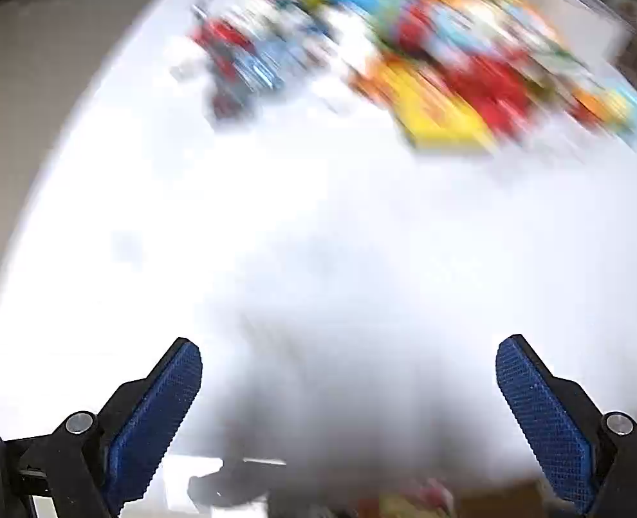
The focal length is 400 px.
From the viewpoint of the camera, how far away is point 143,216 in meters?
0.25

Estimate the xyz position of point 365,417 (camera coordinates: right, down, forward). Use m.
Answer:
(0.023, 0.083, 0.195)

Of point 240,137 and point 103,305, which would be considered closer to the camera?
point 103,305

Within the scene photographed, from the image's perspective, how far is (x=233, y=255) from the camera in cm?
24.1

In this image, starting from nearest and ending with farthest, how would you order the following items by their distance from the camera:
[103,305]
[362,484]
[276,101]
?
[362,484] → [103,305] → [276,101]

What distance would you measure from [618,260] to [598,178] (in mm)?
106

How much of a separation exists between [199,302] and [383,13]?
28.6cm

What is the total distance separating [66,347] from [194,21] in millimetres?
407

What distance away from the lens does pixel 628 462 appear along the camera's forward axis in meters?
0.05

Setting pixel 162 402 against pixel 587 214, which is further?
pixel 587 214

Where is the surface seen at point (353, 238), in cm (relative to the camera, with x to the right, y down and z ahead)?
(2.3, -1.3, 25.6)

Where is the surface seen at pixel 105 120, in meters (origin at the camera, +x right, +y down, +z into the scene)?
(-0.192, -0.119, 0.301)

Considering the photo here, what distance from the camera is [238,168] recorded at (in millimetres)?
280

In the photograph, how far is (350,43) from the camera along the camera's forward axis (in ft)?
1.04

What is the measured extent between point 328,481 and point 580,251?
0.835 ft

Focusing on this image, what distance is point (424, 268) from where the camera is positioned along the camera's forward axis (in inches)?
9.77

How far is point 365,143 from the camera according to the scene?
30.7 cm

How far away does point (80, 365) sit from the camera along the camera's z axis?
0.19 meters

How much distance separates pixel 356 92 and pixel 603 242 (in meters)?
0.26

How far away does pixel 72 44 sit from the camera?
1.69 meters

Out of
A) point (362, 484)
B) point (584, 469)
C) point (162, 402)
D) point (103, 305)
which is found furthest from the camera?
point (103, 305)

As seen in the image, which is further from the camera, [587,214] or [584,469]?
[587,214]

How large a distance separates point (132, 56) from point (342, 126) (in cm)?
25.6
